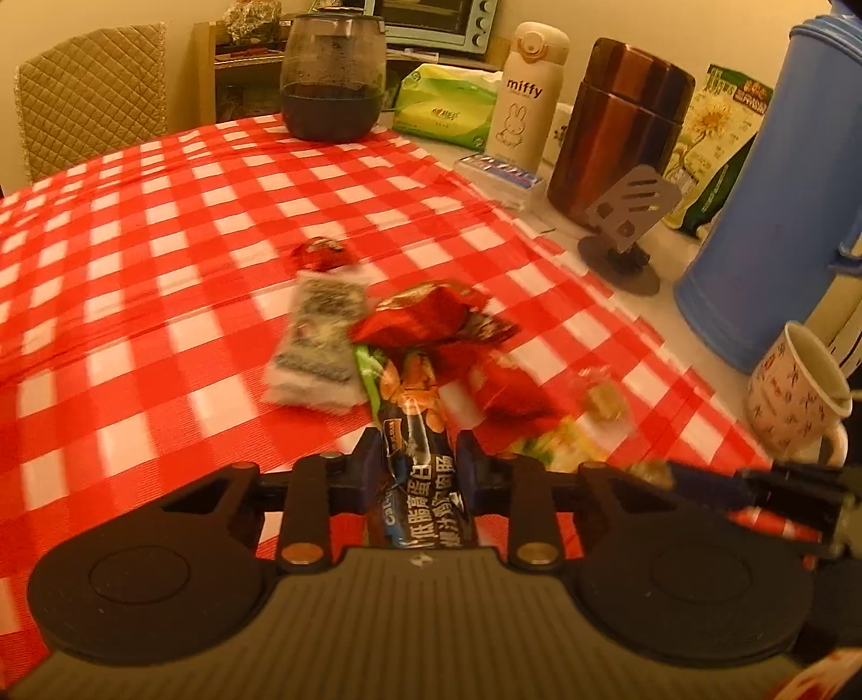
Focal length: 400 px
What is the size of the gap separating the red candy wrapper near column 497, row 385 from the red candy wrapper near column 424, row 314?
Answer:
roughly 0.7 inches
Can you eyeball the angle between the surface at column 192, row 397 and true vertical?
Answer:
roughly 90°
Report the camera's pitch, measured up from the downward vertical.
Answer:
roughly 43°
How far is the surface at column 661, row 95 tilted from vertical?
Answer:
roughly 6°
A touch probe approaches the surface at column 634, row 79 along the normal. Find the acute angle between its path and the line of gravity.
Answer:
roughly 83°
